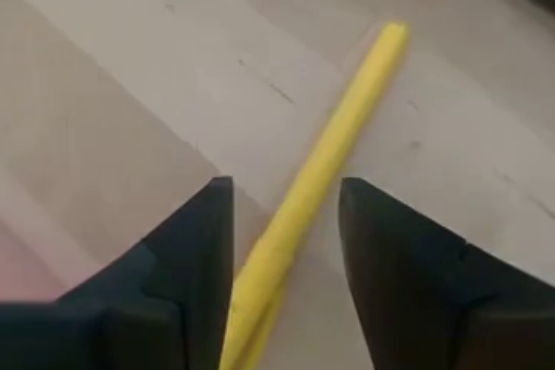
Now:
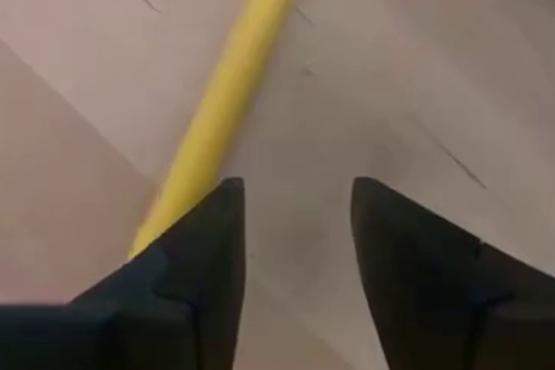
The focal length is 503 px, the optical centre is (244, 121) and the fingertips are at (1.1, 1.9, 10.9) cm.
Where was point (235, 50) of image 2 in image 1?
[339, 118]
